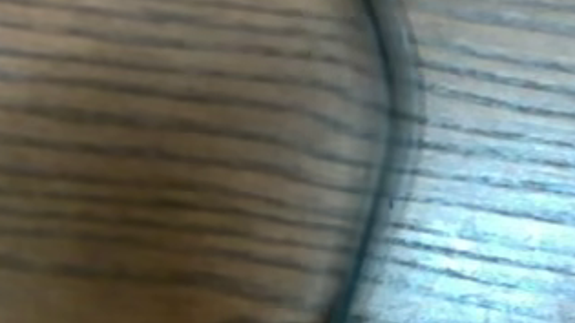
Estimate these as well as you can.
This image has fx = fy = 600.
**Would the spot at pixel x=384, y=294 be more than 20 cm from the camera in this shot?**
Nope

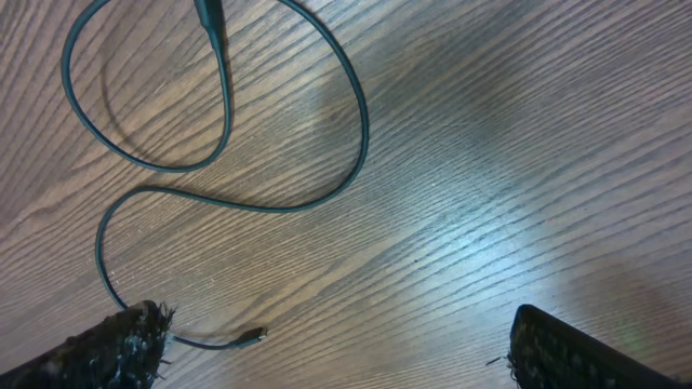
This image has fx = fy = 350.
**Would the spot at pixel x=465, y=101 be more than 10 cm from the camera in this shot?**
Yep

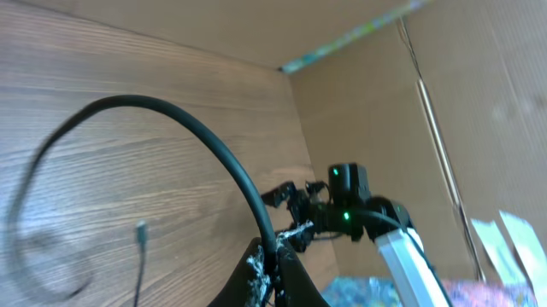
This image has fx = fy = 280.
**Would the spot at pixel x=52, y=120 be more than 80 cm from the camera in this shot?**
Nope

